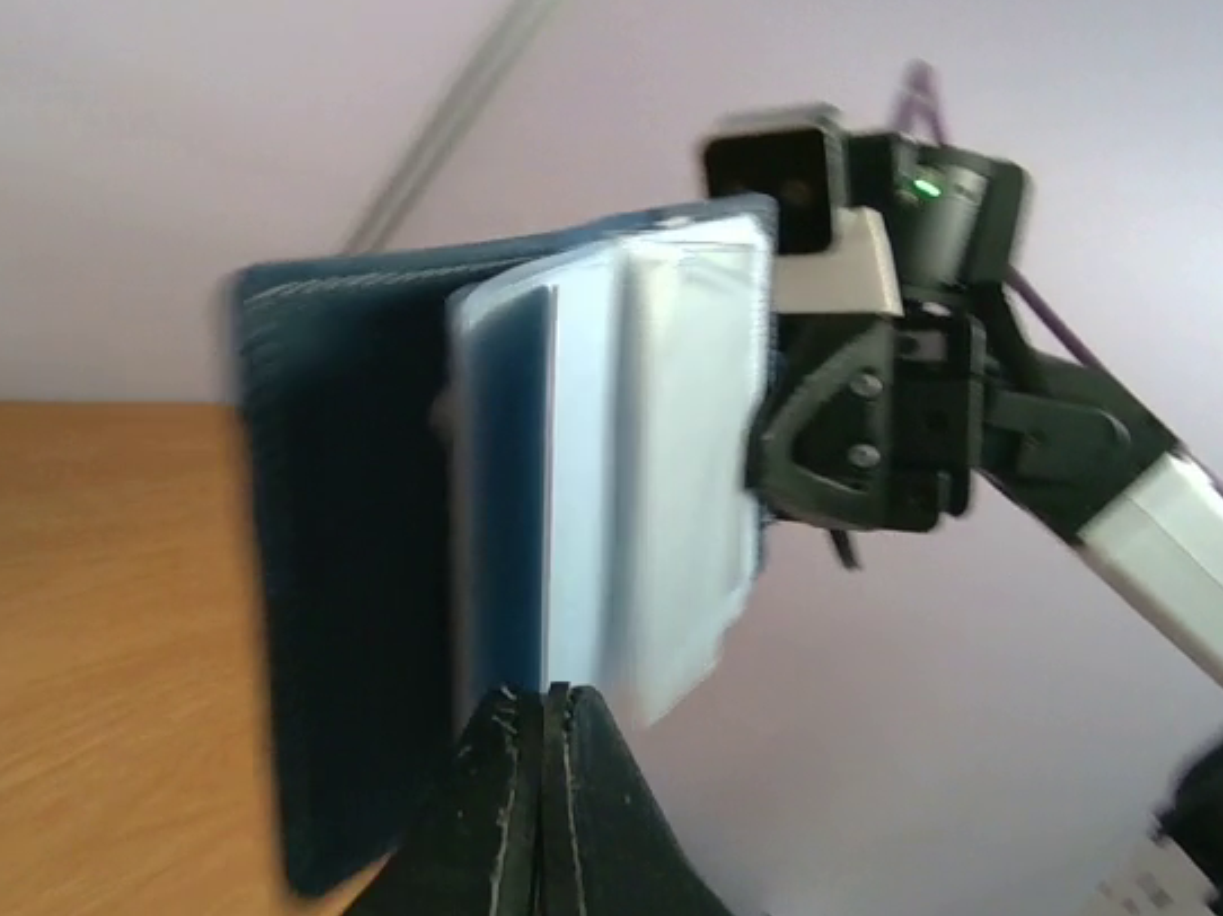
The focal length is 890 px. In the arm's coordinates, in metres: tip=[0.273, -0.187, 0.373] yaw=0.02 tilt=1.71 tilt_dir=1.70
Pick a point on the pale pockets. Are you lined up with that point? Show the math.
Pale pockets: pixel (644, 472)
Spot straight below the gripper: below the picture
Error right in the picture ≈ 0.014 m
Error up in the picture ≈ 0.076 m
Picture right, in the arm's axes = (cos(yaw), sin(yaw)) = (cos(0.02), sin(0.02)) = (1.000, 0.020)
Picture up, in the arm's axes = (-sin(yaw), cos(yaw)) = (-0.020, 1.000)
Move = error right * picture right + error up * picture up = 0.014 * (1.000, 0.020) + 0.076 * (-0.020, 1.000) = (0.012, 0.076) m
Target = tip + move = (0.273, -0.187) + (0.012, 0.076) = (0.285, -0.111) m
Length of the move = sqrt(0.012^2 + 0.076^2) = 0.077 m
Lined up (within 0.02 m)? 0.077 >= 0.02, so no
